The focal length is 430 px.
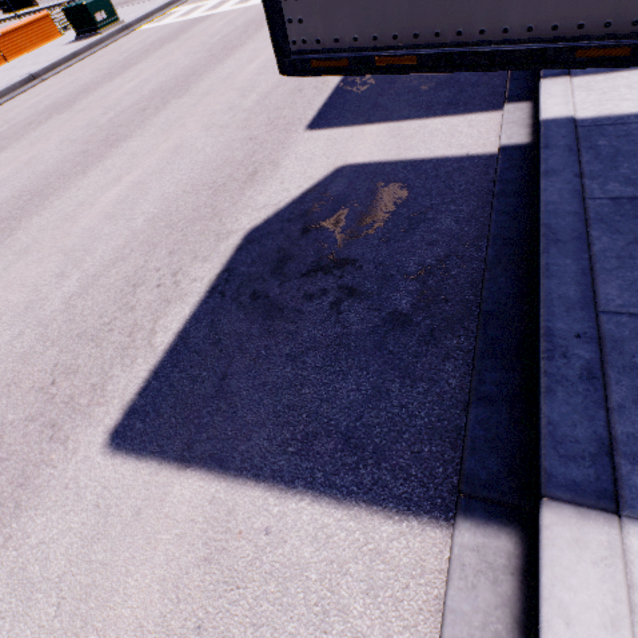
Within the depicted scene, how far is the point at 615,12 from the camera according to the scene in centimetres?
192

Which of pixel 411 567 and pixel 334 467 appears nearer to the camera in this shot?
pixel 411 567

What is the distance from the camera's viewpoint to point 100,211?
6184mm

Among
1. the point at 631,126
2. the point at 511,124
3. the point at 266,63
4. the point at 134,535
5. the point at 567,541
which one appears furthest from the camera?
the point at 266,63

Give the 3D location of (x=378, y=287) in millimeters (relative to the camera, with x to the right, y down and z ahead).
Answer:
(530, -291, 3731)

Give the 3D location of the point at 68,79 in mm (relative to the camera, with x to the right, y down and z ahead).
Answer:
(-7894, -7622, 13233)

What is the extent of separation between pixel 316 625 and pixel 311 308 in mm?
2201

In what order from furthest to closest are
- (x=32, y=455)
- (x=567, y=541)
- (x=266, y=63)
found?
(x=266, y=63) > (x=32, y=455) > (x=567, y=541)

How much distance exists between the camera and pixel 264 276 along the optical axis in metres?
4.24

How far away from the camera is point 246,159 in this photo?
6128mm

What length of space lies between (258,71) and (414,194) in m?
6.43

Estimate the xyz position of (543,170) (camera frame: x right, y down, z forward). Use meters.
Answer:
(2.07, -1.38, 3.73)

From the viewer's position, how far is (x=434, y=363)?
3089 millimetres

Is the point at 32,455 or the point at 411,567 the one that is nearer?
the point at 411,567

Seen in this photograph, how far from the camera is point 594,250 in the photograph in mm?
3022

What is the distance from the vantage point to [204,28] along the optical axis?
44.6 ft

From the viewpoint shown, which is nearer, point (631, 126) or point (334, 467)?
point (334, 467)

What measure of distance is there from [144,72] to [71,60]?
615cm

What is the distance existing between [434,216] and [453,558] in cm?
298

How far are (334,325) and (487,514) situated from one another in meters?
1.77

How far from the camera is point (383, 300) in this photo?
361 cm

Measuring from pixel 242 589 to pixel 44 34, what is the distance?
952 inches

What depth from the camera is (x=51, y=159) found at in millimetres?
8311
